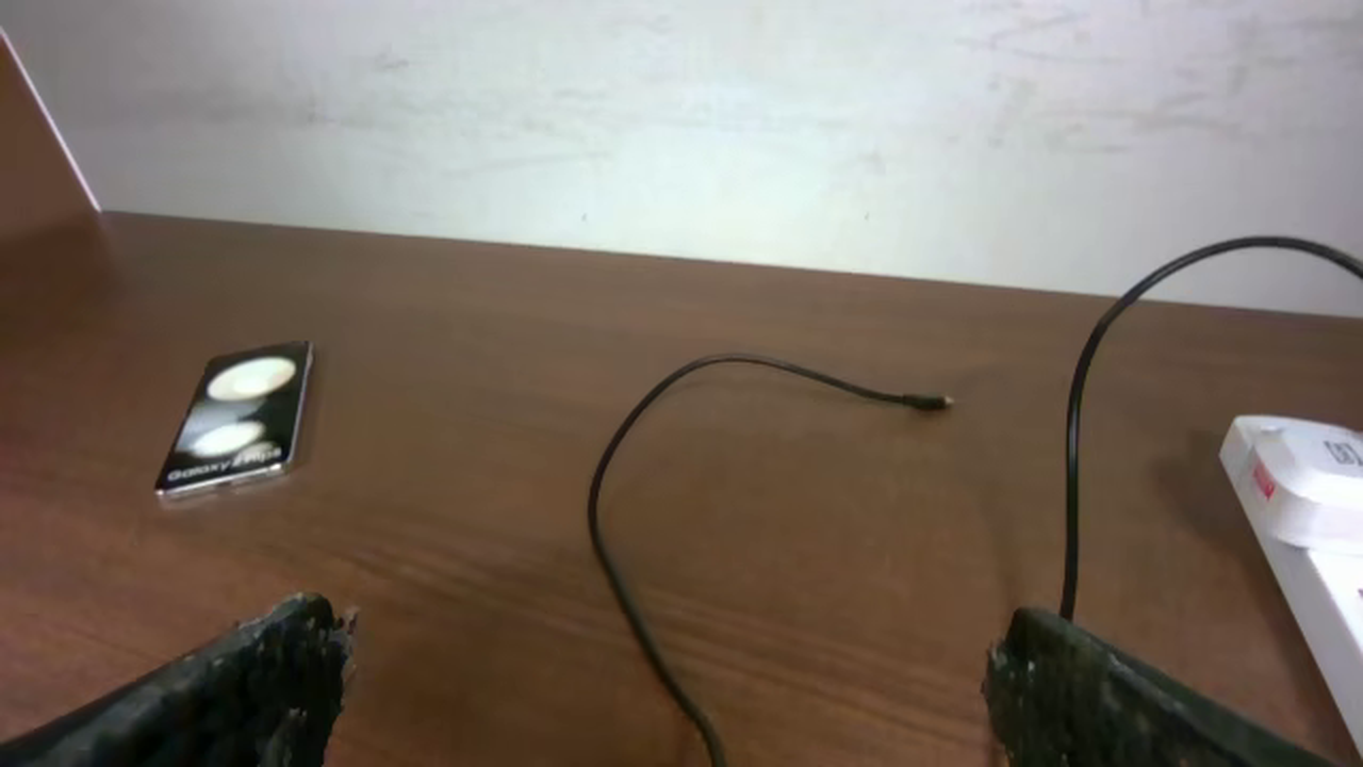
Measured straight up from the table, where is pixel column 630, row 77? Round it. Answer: Its height is 0.16 m.
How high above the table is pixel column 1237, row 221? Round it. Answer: It's 0.07 m up.
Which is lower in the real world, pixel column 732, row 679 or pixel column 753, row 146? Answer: It's pixel column 732, row 679.
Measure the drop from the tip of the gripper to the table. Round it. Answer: The tips are 0.16 m up.
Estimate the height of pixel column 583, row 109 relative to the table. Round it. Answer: Its height is 0.13 m.
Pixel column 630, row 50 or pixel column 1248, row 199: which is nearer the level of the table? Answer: Pixel column 1248, row 199 is lower.
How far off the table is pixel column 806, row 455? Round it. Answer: Its height is 0.00 m.
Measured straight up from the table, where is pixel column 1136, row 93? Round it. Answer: Its height is 0.15 m.
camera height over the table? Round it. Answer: It's 0.24 m up.
